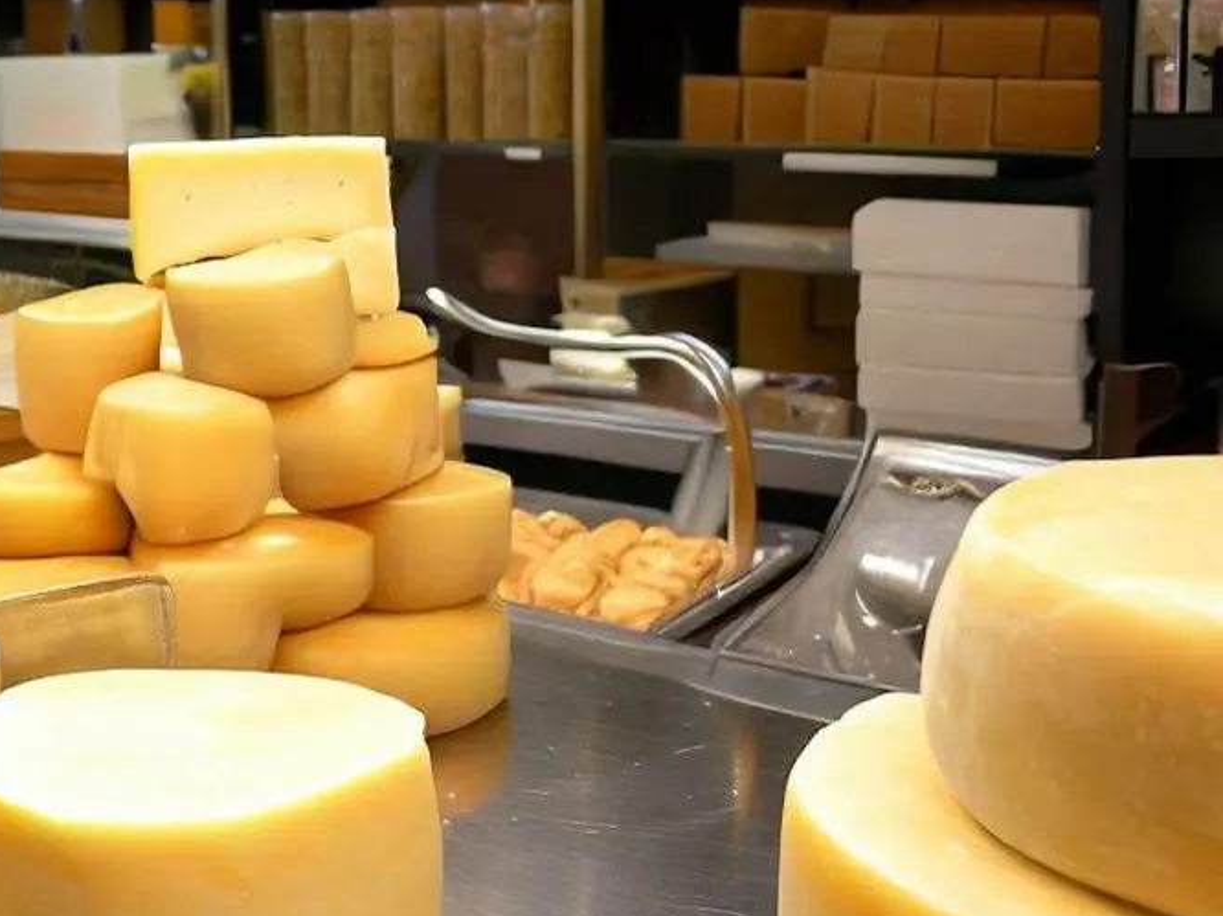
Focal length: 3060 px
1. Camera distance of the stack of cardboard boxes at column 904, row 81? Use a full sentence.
In camera coordinates, the stack of cardboard boxes at column 904, row 81 has a depth of 4.60 m.
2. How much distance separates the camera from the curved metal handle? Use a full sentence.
Measured from the camera, the curved metal handle is 3.42 m away.
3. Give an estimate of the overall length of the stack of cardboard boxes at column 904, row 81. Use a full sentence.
The estimate for the length of the stack of cardboard boxes at column 904, row 81 is 0.62 m.
